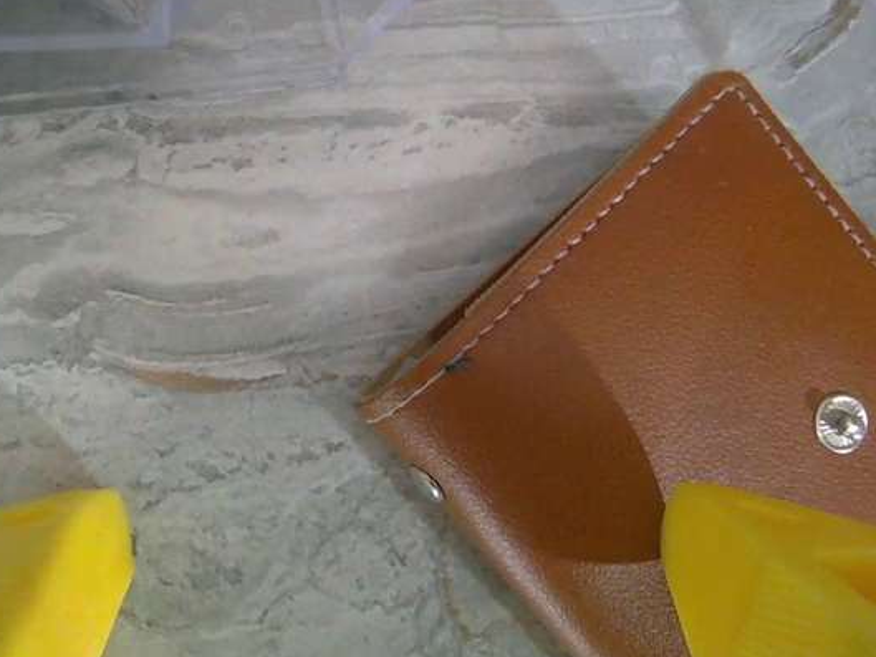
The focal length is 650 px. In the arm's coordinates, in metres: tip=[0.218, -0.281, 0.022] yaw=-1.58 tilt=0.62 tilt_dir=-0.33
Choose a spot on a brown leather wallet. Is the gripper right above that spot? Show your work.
Brown leather wallet: at (663, 341)
Spot straight below the gripper: (378, 507)
Gap right in the picture ~ 0.038 m
Gap up in the picture ~ 0.025 m
Picture right, in the arm's axes = (cos(yaw), sin(yaw)) = (cos(-1.58), sin(-1.58)) = (-0.009, -1.000)
Picture up, in the arm's axes = (-sin(yaw), cos(yaw)) = (1.000, -0.009)
Move = gap right * picture right + gap up * picture up = 0.038 * (-0.009, -1.000) + 0.025 * (1.000, -0.009) = (0.025, -0.038) m
Goal = tip + move = (0.218, -0.281) + (0.025, -0.038) = (0.243, -0.319) m
Length of the move = sqrt(0.025**2 + (-0.038)**2) = 0.045 m
Lined up (within 0.02 m)? 0.045 >= 0.02, so no
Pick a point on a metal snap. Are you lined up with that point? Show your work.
Metal snap: at (843, 424)
Spot straight below the gripper: (378, 507)
Gap right in the picture ~ 0.066 m
Gap up in the picture ~ 0.014 m
Picture right, in the arm's axes = (cos(yaw), sin(yaw)) = (cos(-1.58), sin(-1.58)) = (-0.009, -1.000)
Picture up, in the arm's axes = (-sin(yaw), cos(yaw)) = (1.000, -0.009)
Move = gap right * picture right + gap up * picture up = 0.066 * (-0.009, -1.000) + 0.014 * (1.000, -0.009) = (0.013, -0.066) m
Goal = tip + move = (0.218, -0.281) + (0.013, -0.066) = (0.231, -0.347) m
Length of the move = sqrt(0.013**2 + (-0.066)**2) = 0.067 m
Lined up (within 0.02 m)? 0.067 >= 0.02, so no
